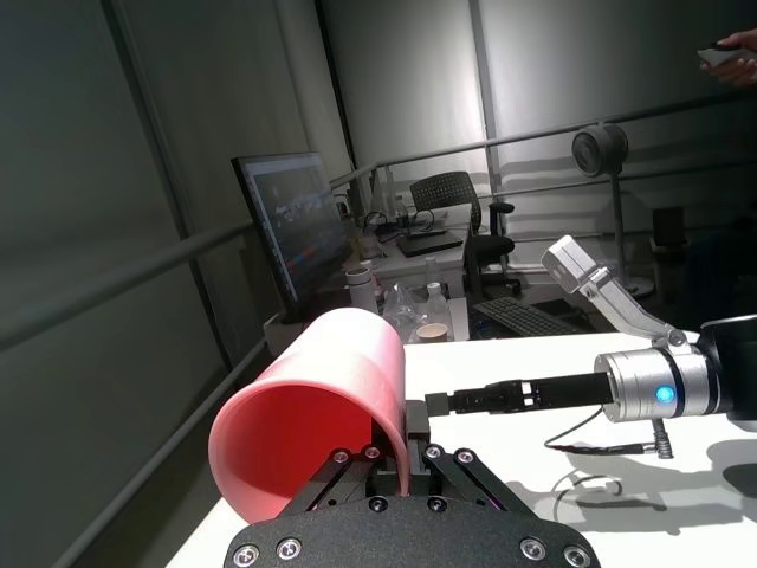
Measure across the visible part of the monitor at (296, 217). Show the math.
Real size ≈ 36.2 cm
Edge pixels: (275, 156), (321, 284)
Size in pixels = √((321 - 275)² + (284 - 156)²) = 136 px
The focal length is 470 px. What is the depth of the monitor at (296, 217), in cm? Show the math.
Depth = focal length × real size / size in pixels = 470 × 36.2 / 136 = 125.1 cm
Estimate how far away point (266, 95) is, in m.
2.116
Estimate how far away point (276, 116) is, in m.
2.190
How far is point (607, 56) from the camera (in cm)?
269.9
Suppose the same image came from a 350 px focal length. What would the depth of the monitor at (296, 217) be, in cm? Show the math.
Depth = focal length × real size / size in pixels = 350 × 36.2 / 136 = 93.2 cm
